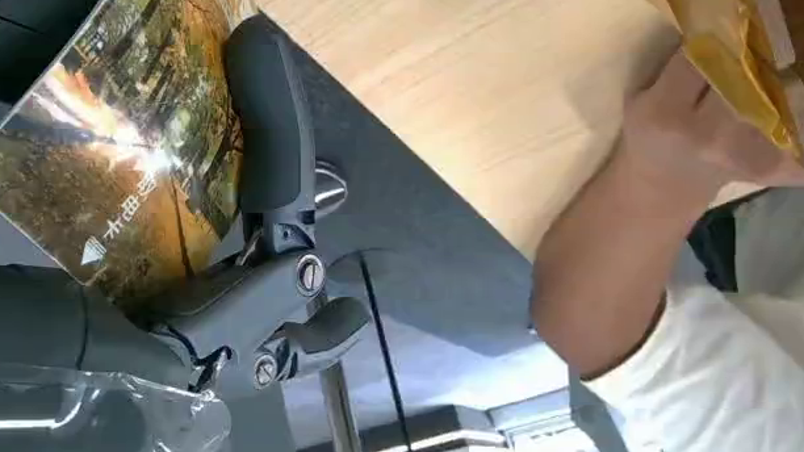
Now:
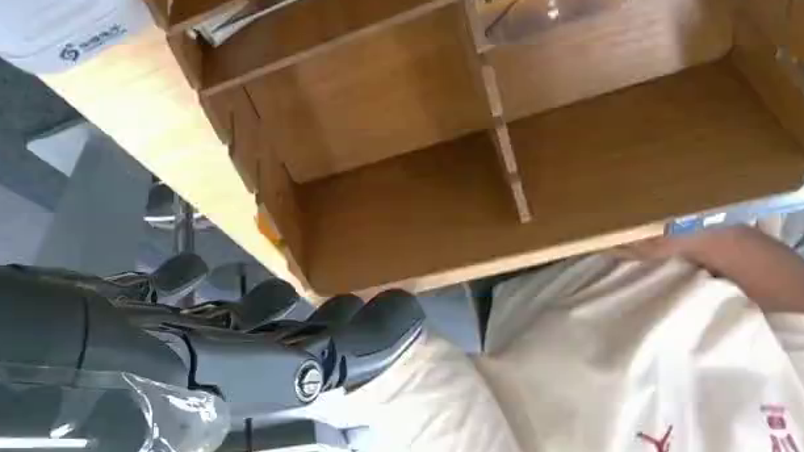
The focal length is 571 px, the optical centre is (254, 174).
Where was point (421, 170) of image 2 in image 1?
out of view
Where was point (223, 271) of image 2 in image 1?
[343, 261]
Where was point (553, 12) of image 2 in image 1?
out of view
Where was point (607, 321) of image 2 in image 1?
out of view
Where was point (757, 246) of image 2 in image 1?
out of view
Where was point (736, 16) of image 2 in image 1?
out of view
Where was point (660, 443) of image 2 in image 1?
out of view
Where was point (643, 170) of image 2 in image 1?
out of view
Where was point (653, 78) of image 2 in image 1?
out of view
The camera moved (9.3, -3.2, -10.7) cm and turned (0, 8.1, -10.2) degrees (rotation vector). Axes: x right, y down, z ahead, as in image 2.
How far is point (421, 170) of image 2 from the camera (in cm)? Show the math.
Match in image 1: out of view, so can't triangulate
Estimated depth ≈ 27.2 cm
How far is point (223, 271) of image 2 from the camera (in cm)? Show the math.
Match in image 1: (343, 261)
Lens distortion: small
Without the rotation = (343, 261) rotated by (0, -8.1, 10.2) degrees = (245, 267)
Shift in x = 245 - 223 = 22 px
Pixels from centre = 245 - 254 = -9 px
Depth = (focal length × move right - pixels from centre × move ahead) / shift = (571 × 9.3 - (-9) × (-10.7)) / 22 = (5310.3 - 96.3) / 22 = 5214 / 22 = 237.0 cm
